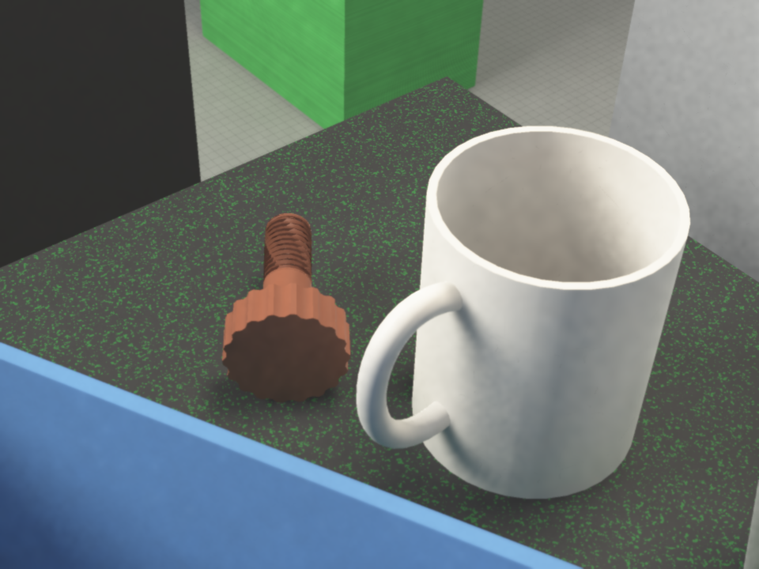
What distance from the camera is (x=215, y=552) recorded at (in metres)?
0.317

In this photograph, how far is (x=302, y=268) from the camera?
0.466m

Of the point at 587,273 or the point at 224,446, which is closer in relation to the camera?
the point at 224,446

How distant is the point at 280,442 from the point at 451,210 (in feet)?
0.356

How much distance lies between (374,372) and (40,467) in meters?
0.105

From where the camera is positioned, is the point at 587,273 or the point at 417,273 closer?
the point at 587,273

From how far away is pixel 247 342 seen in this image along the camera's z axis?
16.95 inches

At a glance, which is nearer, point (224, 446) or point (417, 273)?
point (224, 446)

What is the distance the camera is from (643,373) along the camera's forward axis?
0.403 meters

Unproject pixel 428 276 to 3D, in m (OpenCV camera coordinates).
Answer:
(0.017, -0.003, 0.392)

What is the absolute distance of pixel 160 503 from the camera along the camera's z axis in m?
0.313

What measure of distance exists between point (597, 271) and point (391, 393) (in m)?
0.093

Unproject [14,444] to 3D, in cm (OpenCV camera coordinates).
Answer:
(-10.3, 4.5, 32.8)

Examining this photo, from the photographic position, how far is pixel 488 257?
1.480ft

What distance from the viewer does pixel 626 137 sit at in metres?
0.784

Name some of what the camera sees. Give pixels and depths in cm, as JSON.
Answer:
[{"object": "bolt", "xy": [286, 324], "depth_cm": 42.5}]

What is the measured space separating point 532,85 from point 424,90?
1.479 metres

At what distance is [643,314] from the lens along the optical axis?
37.3 cm
